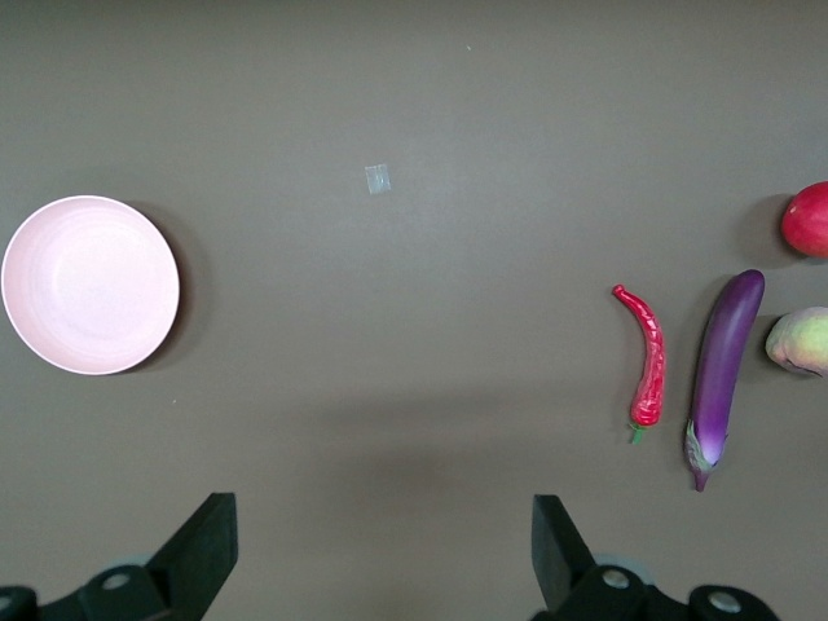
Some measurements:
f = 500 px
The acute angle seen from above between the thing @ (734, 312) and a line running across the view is 79 degrees.
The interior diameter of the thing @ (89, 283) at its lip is 18.7cm.
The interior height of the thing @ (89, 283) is 1.9cm.
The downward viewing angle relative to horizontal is 86 degrees.
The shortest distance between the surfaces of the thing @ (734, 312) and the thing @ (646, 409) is 3.1cm.
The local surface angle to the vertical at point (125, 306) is 89 degrees.
